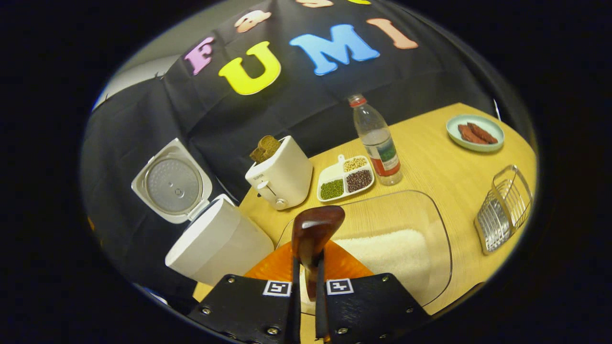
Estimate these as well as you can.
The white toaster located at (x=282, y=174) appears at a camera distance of 16 inches.
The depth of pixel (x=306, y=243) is 3 inches.
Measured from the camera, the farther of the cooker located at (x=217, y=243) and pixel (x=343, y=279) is the cooker located at (x=217, y=243).
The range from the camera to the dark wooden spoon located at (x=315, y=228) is 3 inches.
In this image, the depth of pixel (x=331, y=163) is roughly 23 inches.
